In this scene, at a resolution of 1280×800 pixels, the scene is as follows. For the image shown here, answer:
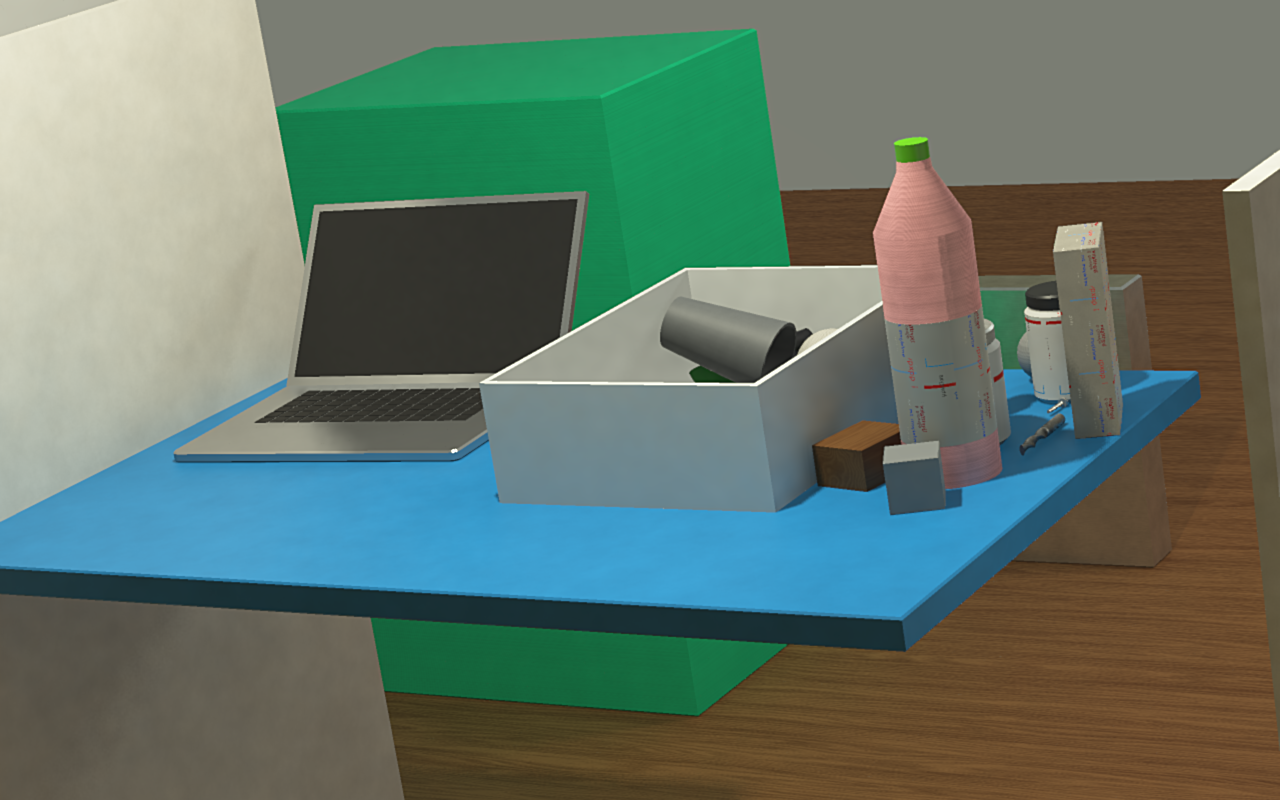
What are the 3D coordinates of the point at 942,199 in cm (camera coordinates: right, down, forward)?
(26.7, -17.7, 268.2)

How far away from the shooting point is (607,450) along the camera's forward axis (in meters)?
2.82

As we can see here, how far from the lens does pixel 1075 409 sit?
2.81 m

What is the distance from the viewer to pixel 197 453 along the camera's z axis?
3197mm

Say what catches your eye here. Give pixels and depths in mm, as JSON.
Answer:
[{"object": "laptop", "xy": [410, 327], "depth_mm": 3357}]

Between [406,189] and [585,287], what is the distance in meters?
0.33

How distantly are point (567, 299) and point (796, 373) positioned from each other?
0.56m

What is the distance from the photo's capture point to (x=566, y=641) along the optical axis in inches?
185.69

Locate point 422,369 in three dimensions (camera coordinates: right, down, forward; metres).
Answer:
(-0.238, -0.033, 3.334)

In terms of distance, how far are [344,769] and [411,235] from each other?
25.98 inches

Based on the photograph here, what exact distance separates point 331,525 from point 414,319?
49.4 cm

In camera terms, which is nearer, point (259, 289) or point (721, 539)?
point (721, 539)

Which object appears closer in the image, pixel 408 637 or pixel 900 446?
pixel 900 446

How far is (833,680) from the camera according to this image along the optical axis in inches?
184.84

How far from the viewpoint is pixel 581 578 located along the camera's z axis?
2649mm

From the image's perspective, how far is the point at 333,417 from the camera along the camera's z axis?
3.25 meters

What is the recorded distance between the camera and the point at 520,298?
3.30 metres

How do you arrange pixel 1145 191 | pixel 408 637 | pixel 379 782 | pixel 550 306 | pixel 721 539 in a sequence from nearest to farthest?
pixel 721 539 → pixel 550 306 → pixel 379 782 → pixel 408 637 → pixel 1145 191
